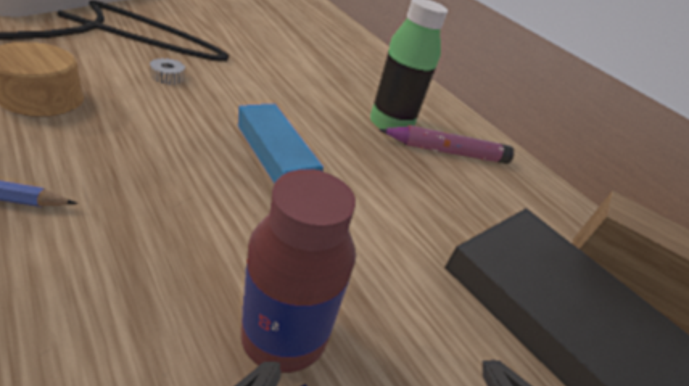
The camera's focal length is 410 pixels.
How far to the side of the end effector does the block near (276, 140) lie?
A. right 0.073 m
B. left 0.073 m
B
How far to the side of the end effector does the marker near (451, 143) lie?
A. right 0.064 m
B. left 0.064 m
A
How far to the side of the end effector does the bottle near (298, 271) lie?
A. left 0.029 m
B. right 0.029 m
A
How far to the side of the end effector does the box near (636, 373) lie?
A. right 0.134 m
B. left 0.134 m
A
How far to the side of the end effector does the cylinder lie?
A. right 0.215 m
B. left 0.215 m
B
